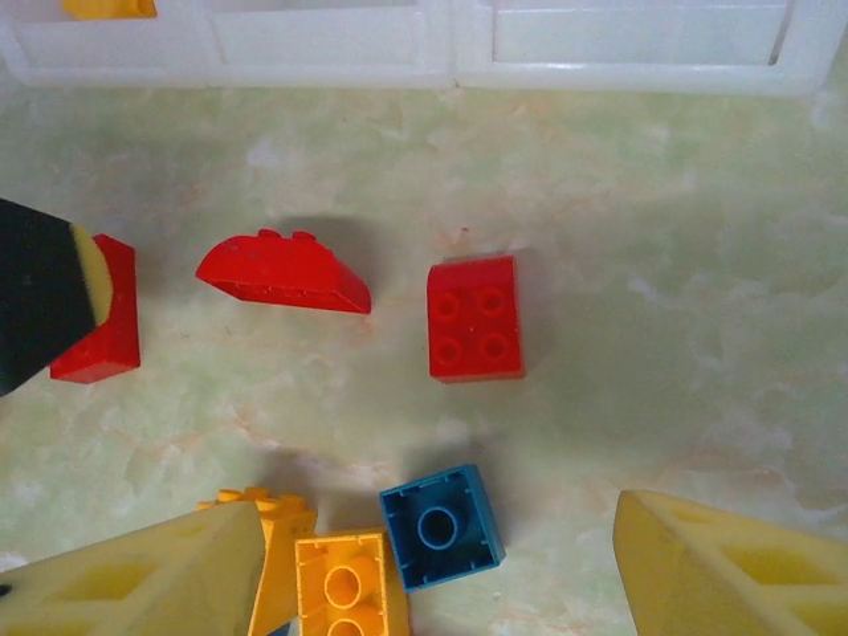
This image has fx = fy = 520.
the yellow brick at (347, 583) left-right relation to gripper: Left.
horizontal and vertical gripper correction for the small blue brick at (440, 524): 2 mm right, then 62 mm down.
the square red brick at (476, 319) lateral displacement from the fingertips: 15 mm right.
the square red brick at (476, 319) along-axis distance ahead of gripper: 95 mm.
